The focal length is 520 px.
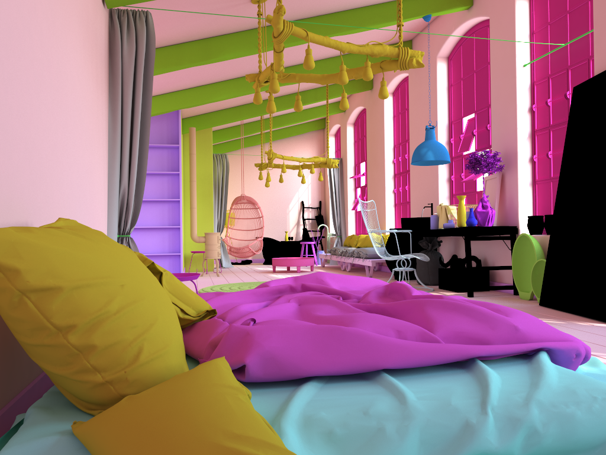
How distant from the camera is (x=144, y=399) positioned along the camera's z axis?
1.34 metres

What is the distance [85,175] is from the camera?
3509mm

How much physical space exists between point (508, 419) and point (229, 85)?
7.71m

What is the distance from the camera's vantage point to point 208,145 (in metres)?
11.4

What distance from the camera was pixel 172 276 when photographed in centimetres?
238

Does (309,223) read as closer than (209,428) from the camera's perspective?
No

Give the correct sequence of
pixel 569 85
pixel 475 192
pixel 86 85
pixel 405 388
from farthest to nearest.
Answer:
pixel 475 192, pixel 569 85, pixel 86 85, pixel 405 388

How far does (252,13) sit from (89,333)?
5.39 meters

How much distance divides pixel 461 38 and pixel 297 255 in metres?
7.30

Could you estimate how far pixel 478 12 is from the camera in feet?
23.1

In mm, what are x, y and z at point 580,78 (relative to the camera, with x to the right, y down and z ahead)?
(2915, -1625, 5506)

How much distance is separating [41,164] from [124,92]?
89.4 inches

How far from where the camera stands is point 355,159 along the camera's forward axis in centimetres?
1305

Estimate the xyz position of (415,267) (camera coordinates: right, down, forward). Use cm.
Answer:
(180, 54, 838)

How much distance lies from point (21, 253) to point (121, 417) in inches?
20.2

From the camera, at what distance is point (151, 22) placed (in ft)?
15.4

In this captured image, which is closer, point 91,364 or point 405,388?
point 91,364

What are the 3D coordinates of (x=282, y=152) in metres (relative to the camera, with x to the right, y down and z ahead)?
(-0.58, -2.31, 15.01)

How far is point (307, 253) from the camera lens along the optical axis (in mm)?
12826

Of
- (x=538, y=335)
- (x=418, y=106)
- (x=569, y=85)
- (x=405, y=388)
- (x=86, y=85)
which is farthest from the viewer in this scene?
(x=418, y=106)

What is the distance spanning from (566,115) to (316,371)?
518 centimetres

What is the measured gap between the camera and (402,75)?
9.79 m

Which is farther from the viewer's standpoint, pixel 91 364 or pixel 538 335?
pixel 538 335
